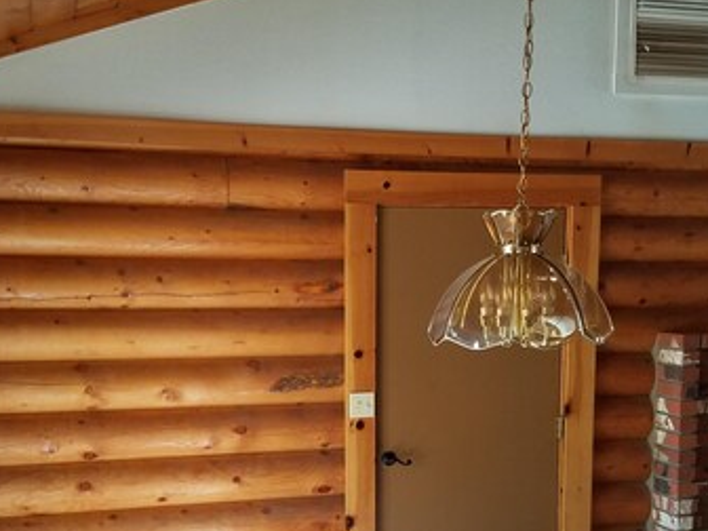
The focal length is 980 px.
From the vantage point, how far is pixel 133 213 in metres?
3.90

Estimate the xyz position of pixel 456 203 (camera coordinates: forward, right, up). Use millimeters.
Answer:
(4236, 438, 262)

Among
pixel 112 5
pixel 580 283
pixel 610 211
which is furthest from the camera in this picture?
pixel 610 211

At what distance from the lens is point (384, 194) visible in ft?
13.6

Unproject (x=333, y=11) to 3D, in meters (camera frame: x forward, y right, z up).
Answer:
(4.07, -0.08, 1.02)

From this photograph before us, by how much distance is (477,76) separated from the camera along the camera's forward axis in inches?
167

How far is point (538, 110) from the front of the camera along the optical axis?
14.2ft

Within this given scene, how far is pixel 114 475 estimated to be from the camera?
3.92 meters

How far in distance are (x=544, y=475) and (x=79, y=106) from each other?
2544 millimetres

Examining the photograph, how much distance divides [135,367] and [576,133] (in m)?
2.15

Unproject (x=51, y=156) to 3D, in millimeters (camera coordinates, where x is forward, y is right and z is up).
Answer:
(3817, -1168, 414)

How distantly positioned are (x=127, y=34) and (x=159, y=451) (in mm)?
1654

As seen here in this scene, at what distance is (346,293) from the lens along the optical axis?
4.13 m

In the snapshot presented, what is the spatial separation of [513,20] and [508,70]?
0.21 meters

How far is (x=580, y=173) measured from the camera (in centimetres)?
440

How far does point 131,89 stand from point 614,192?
2147 mm

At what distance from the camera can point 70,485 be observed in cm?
387

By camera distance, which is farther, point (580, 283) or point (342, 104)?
point (342, 104)

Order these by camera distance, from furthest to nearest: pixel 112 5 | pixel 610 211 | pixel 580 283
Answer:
pixel 610 211
pixel 112 5
pixel 580 283

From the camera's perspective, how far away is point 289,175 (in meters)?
4.08

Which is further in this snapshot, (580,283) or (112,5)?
(112,5)

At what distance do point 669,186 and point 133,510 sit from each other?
278 cm

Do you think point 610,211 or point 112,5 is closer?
point 112,5
